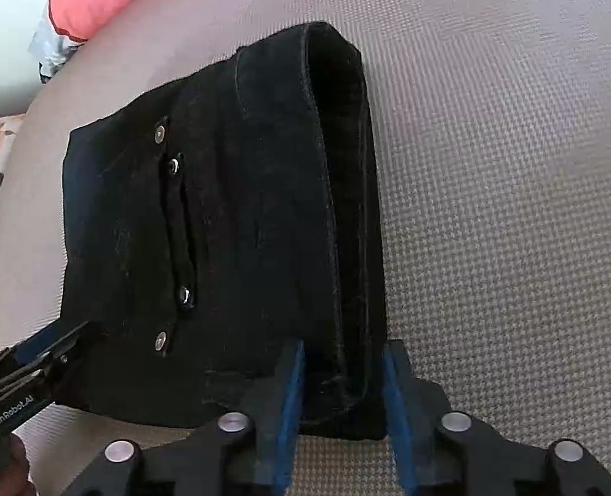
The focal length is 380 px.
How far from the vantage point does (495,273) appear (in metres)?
0.13

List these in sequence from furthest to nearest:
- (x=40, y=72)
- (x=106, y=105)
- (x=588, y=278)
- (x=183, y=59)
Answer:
(x=40, y=72) → (x=106, y=105) → (x=183, y=59) → (x=588, y=278)

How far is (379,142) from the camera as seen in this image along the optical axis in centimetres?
17.4

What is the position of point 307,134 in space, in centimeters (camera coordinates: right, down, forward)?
(0.0, -4.2, 13.7)

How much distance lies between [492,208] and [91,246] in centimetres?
24.0

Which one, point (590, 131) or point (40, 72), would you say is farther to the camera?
point (40, 72)

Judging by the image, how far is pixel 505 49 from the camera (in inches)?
6.05

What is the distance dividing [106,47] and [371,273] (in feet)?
1.72

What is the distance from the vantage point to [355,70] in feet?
0.56

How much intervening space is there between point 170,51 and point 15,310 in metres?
0.36

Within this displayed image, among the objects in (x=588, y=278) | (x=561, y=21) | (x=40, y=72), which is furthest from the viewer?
(x=40, y=72)

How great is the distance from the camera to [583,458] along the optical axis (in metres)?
0.06

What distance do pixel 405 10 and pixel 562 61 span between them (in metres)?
0.10

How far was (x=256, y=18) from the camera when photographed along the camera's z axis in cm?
26.1

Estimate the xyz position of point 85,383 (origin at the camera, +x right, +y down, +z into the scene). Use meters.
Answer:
(-0.152, 0.090, 0.216)

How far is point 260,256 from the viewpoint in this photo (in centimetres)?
14.8

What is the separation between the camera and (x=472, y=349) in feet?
0.42

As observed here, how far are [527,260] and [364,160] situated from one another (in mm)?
79

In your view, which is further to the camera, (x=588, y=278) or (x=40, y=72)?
(x=40, y=72)

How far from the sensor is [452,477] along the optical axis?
63 mm

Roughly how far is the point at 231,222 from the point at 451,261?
92 mm

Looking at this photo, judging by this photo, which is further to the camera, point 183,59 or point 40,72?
point 40,72

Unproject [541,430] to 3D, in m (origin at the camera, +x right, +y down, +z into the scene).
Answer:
(0.084, 0.067, 0.106)
